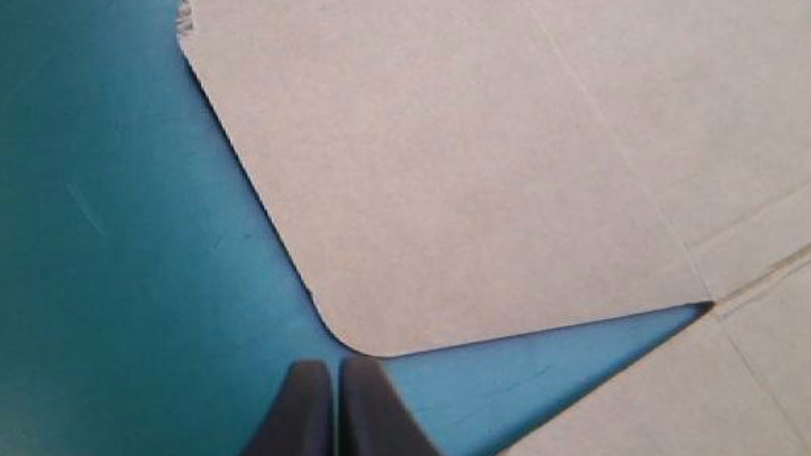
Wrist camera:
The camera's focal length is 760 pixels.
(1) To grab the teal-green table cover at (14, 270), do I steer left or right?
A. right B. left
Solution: B
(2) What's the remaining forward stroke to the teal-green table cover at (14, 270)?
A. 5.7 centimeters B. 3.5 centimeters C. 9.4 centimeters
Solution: C
